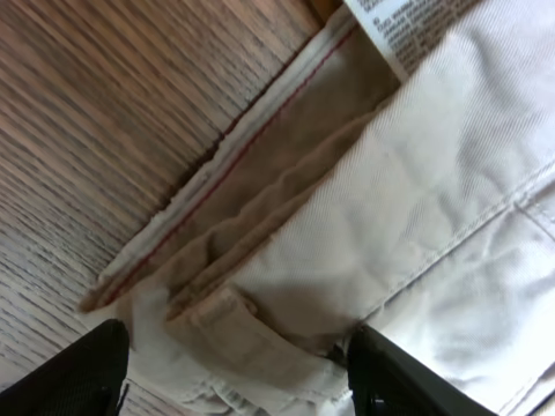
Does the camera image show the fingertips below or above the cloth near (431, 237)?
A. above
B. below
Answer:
B
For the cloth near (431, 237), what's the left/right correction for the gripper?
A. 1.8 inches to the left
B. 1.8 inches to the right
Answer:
B
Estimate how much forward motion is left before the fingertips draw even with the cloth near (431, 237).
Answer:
0.2 inches
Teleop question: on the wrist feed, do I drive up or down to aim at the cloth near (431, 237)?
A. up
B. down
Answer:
A
